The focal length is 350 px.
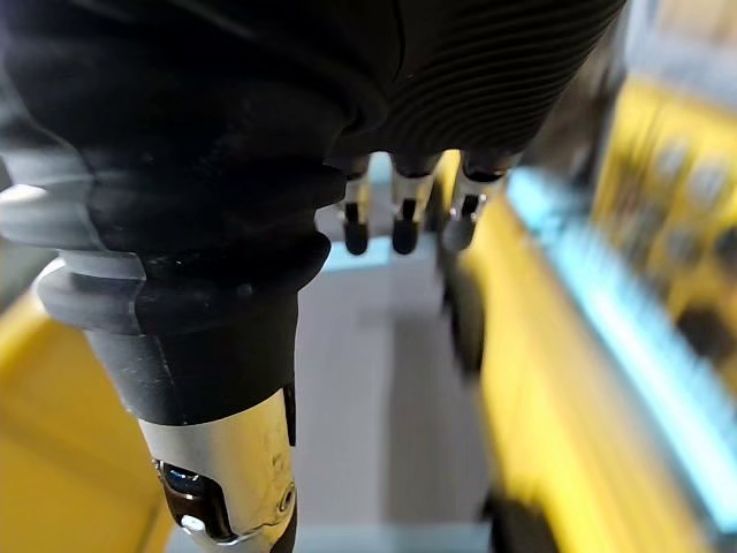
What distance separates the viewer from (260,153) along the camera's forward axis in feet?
0.18

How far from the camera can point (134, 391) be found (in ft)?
0.24

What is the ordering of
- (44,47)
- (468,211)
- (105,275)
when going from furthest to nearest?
(468,211), (105,275), (44,47)

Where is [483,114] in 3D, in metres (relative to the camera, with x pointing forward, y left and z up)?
(0.083, -0.029, 0.041)

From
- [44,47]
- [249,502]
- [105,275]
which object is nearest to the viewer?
[44,47]

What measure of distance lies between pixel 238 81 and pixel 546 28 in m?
0.06

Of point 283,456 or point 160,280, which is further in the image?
point 283,456

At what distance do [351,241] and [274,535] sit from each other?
131mm

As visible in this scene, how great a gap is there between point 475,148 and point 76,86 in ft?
0.29

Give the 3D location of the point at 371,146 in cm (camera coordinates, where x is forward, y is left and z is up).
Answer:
(9.7, -0.3, 4.0)

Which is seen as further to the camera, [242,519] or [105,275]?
[242,519]

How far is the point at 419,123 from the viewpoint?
8.6cm

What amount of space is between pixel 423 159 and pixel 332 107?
7.4cm

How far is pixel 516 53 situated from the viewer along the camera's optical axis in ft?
0.22

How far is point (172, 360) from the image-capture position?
0.07 meters

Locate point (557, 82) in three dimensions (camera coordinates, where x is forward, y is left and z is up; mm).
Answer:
(78, -44, 46)

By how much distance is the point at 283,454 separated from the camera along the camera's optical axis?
0.323 feet

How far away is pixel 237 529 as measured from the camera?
9.7cm

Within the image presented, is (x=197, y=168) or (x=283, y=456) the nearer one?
(x=197, y=168)

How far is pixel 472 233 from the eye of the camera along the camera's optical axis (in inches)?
7.53

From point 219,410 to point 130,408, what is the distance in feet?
0.07

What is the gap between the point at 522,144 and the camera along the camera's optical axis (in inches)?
3.90
